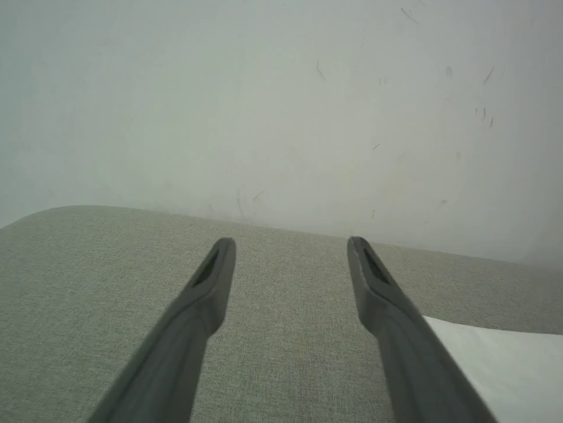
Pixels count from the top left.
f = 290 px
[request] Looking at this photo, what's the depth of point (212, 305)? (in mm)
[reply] About 80 mm.
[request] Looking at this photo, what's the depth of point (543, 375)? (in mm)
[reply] About 223 mm.
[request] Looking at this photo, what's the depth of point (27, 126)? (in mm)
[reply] About 567 mm.
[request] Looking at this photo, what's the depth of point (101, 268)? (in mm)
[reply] About 315 mm.
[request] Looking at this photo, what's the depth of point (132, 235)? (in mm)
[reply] About 384 mm.
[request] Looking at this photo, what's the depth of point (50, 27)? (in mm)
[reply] About 473 mm.
